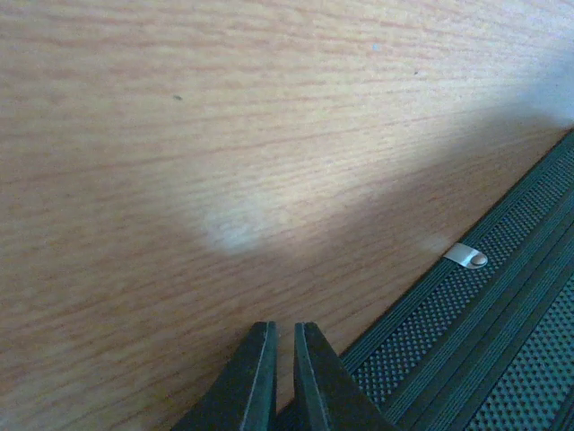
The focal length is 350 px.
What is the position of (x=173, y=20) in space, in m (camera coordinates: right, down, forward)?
(-0.019, -0.035, 0.061)

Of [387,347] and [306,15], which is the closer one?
[306,15]

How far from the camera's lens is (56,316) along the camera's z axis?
0.063 metres

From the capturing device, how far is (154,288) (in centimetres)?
7.3

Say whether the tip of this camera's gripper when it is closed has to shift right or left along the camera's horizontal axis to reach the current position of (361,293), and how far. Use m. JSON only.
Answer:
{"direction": "right", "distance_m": 0.026}

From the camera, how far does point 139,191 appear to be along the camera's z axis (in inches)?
2.60

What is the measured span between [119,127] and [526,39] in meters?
0.164

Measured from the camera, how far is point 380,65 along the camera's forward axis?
9.6cm

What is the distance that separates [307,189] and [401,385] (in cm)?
6.9

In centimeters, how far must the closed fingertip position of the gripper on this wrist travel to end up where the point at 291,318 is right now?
0.8

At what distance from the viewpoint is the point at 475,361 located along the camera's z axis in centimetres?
11.1

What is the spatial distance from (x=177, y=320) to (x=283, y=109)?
0.176ft

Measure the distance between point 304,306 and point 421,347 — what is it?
0.047 metres

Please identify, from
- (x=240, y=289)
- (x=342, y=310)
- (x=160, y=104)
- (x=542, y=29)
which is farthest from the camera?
(x=542, y=29)

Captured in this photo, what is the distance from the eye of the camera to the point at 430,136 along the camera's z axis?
120 millimetres

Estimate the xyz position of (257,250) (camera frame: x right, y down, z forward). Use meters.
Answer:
(-0.006, 0.008, 0.087)

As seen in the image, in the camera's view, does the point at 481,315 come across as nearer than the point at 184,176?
No

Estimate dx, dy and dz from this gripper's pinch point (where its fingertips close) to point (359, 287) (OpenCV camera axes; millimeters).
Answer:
(25, -11, 23)

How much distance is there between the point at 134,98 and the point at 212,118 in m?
0.015

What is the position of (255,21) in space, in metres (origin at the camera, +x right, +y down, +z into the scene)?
(-0.006, -0.040, 0.071)

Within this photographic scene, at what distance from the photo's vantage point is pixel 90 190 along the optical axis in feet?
0.199

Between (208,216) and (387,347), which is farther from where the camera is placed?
(387,347)

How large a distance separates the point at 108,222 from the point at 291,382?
0.246 ft

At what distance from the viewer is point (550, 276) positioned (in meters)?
0.131

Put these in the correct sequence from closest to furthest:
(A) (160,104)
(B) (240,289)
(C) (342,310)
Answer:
(A) (160,104) → (B) (240,289) → (C) (342,310)

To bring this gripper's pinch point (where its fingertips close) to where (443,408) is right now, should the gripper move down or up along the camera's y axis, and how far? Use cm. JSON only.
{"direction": "down", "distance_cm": 2.2}

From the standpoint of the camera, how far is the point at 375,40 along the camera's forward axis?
0.092 meters
